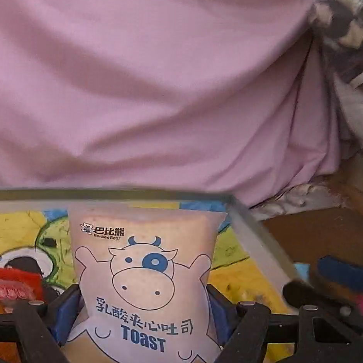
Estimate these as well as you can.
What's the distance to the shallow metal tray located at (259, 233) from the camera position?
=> 0.325 m
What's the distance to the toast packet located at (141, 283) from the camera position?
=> 0.127 m
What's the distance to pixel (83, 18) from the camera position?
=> 0.238 m
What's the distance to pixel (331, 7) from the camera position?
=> 0.251 m
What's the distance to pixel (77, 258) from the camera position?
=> 0.133 m
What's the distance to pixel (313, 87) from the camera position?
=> 0.438 m
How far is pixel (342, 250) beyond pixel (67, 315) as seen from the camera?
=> 0.182 m
